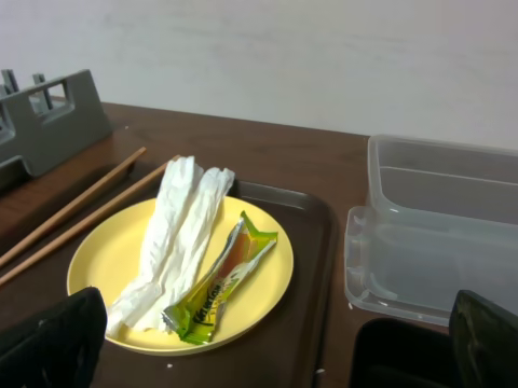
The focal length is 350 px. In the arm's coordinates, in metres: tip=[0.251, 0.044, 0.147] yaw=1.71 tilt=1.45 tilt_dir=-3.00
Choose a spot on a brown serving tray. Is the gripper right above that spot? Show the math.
Brown serving tray: pixel (268, 359)
Going straight down, the gripper lands: below the image
Error right in the image ≈ -0.002 m
Error up in the image ≈ 0.086 m
Image right, in the arm's axes = (cos(yaw), sin(yaw)) = (cos(1.71), sin(1.71)) = (-0.139, 0.990)
Image up, in the arm's axes = (-sin(yaw), cos(yaw)) = (-0.990, -0.139)
Move = error right * image right + error up * image up = -0.002 * (-0.139, 0.990) + 0.086 * (-0.990, -0.139) = (-0.085, -0.014) m
Target = tip + move = (0.251, 0.044) + (-0.085, -0.014) = (0.166, 0.030) m
Distance to move = sqrt((-0.085)^2 + (-0.014)^2) = 0.086 m
Lined up (within 0.02 m)? 0.086 >= 0.02, so no
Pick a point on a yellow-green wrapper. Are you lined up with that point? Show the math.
Yellow-green wrapper: pixel (191, 316)
Going straight down, the gripper lands: below the image
Error right in the image ≈ -0.058 m
Error up in the image ≈ 0.105 m
Image right, in the arm's axes = (cos(yaw), sin(yaw)) = (cos(1.71), sin(1.71)) = (-0.139, 0.990)
Image up, in the arm's axes = (-sin(yaw), cos(yaw)) = (-0.990, -0.139)
Move = error right * image right + error up * image up = -0.058 * (-0.139, 0.990) + 0.105 * (-0.990, -0.139) = (-0.096, -0.072) m
Target = tip + move = (0.251, 0.044) + (-0.096, -0.072) = (0.155, -0.028) m
Distance to move = sqrt((-0.096)^2 + (-0.072)^2) = 0.120 m
Lined up (within 0.02 m)? 0.120 >= 0.02, so no
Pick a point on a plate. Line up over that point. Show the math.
Plate: pixel (105, 264)
Going straight down, the gripper lands: below the image
Error right in the image ≈ -0.146 m
Error up in the image ≈ 0.162 m
Image right, in the arm's axes = (cos(yaw), sin(yaw)) = (cos(1.71), sin(1.71)) = (-0.139, 0.990)
Image up, in the arm's axes = (-sin(yaw), cos(yaw)) = (-0.990, -0.139)
Move = error right * image right + error up * image up = -0.146 * (-0.139, 0.990) + 0.162 * (-0.990, -0.139) = (-0.140, -0.167) m
Target = tip + move = (0.251, 0.044) + (-0.140, -0.167) = (0.111, -0.123) m
Distance to move = sqrt((-0.140)^2 + (-0.167)^2) = 0.218 m
Lined up to begin with (within 0.02 m)? 0.218 >= 0.02, so no
